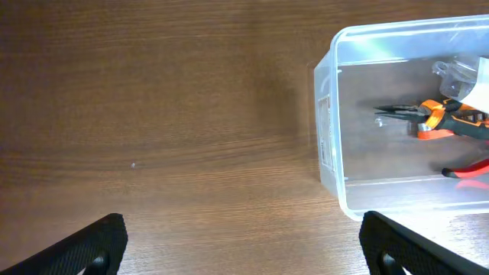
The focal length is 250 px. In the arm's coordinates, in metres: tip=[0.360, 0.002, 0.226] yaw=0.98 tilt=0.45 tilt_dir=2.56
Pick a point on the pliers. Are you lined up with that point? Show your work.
Pliers: at (433, 114)
Spot straight below the gripper: (245, 163)
Gap right in the picture ~ 0.230 m
Gap up in the picture ~ 0.064 m
Picture right, in the arm's axes = (cos(yaw), sin(yaw)) = (cos(0.98), sin(0.98)) = (0.557, 0.830)
Picture up, in the arm's axes = (-sin(yaw), cos(yaw)) = (-0.830, 0.557)
Move = gap right * picture right + gap up * picture up = 0.230 * (0.557, 0.830) + 0.064 * (-0.830, 0.557) = (0.075, 0.227) m
Target = tip + move = (0.360, 0.002) + (0.075, 0.227) = (0.435, 0.229) m
Distance to move = sqrt(0.075**2 + 0.227**2) = 0.239 m
Lined up (within 0.02 m)? 0.239 >= 0.02, so no
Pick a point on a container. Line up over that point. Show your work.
Container: at (380, 166)
Spot straight below the gripper: (245, 163)
Gap right in the picture ~ 0.183 m
Gap up in the picture ~ -0.003 m
Picture right, in the arm's axes = (cos(yaw), sin(yaw)) = (cos(0.98), sin(0.98)) = (0.557, 0.830)
Picture up, in the arm's axes = (-sin(yaw), cos(yaw)) = (-0.830, 0.557)
Move = gap right * picture right + gap up * picture up = 0.183 * (0.557, 0.830) + (-0.003) * (-0.830, 0.557) = (0.104, 0.150) m
Target = tip + move = (0.360, 0.002) + (0.104, 0.150) = (0.464, 0.152) m
Distance to move = sqrt(0.104**2 + 0.150**2) = 0.183 m
Lined up to begin with (within 0.02 m)? 0.183 >= 0.02, so no
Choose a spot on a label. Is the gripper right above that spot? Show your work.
Label: at (476, 99)
Spot straight below the gripper: (245, 163)
Gap right in the picture ~ 0.266 m
Gap up in the picture ~ 0.081 m
Picture right, in the arm's axes = (cos(yaw), sin(yaw)) = (cos(0.98), sin(0.98)) = (0.557, 0.830)
Picture up, in the arm's axes = (-sin(yaw), cos(yaw)) = (-0.830, 0.557)
Move = gap right * picture right + gap up * picture up = 0.266 * (0.557, 0.830) + 0.081 * (-0.830, 0.557) = (0.081, 0.266) m
Target = tip + move = (0.360, 0.002) + (0.081, 0.266) = (0.441, 0.268) m
Distance to move = sqrt(0.081**2 + 0.266**2) = 0.278 m
Lined up (within 0.02 m)? 0.278 >= 0.02, so no
